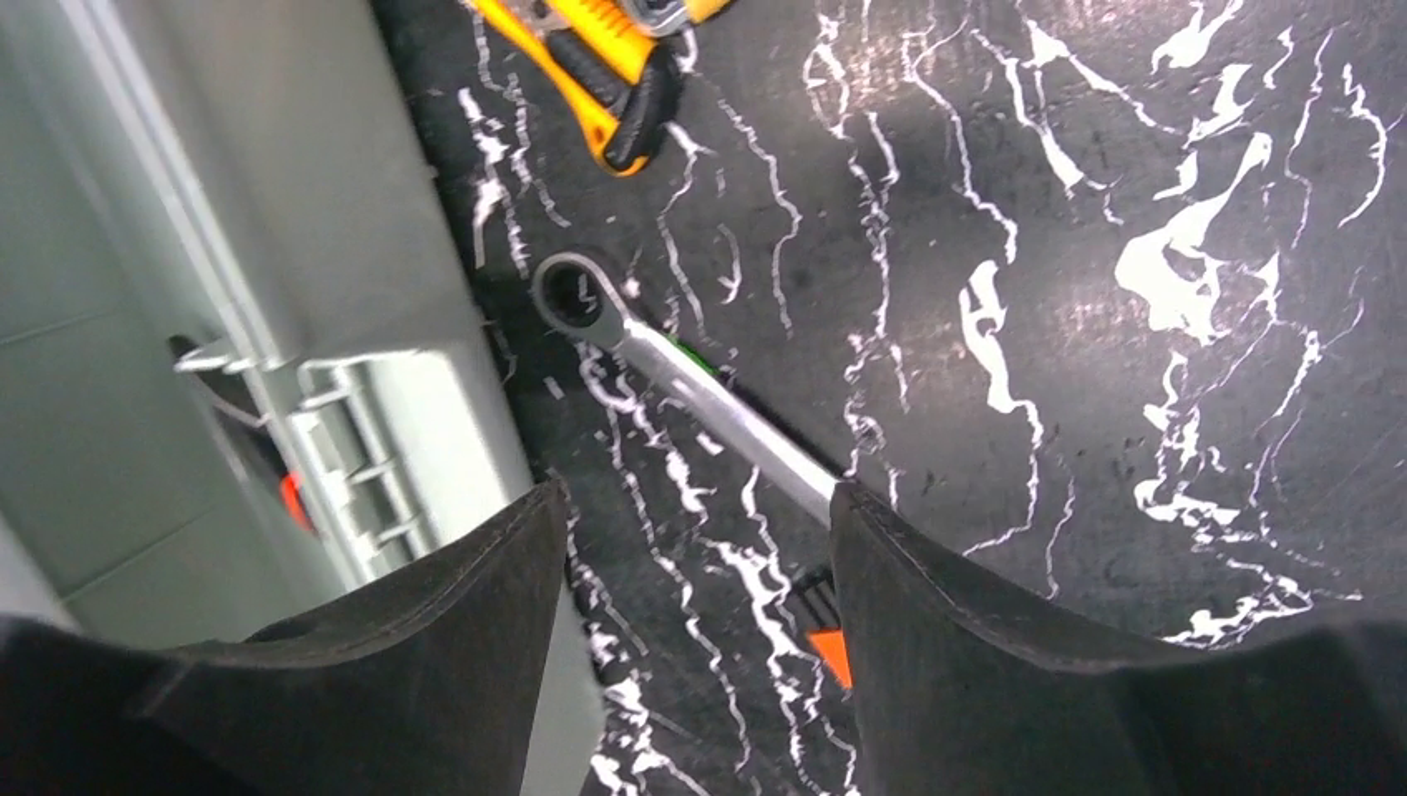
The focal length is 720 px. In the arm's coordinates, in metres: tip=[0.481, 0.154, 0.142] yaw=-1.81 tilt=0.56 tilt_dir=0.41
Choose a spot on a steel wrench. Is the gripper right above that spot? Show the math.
Steel wrench: pixel (679, 373)
Where the gripper would land: (815, 323)
Error right in the image ≈ -0.049 m
Error up in the image ≈ -0.023 m
Image right, in the arm's axes = (cos(yaw), sin(yaw)) = (cos(-1.81), sin(-1.81)) = (-0.237, -0.972)
Image up, in the arm's axes = (-sin(yaw), cos(yaw)) = (0.972, -0.237)
Move = error right × image right + error up × image up = -0.049 × (-0.237, -0.972) + (-0.023) × (0.972, -0.237) = (-0.011, 0.053) m
Goal = tip + move = (0.481, 0.154) + (-0.011, 0.053) = (0.470, 0.207) m
Length of the move = √((-0.011)² + 0.053²) = 0.054 m
Lined up (within 0.02 m)? 0.054 ≥ 0.02, so no
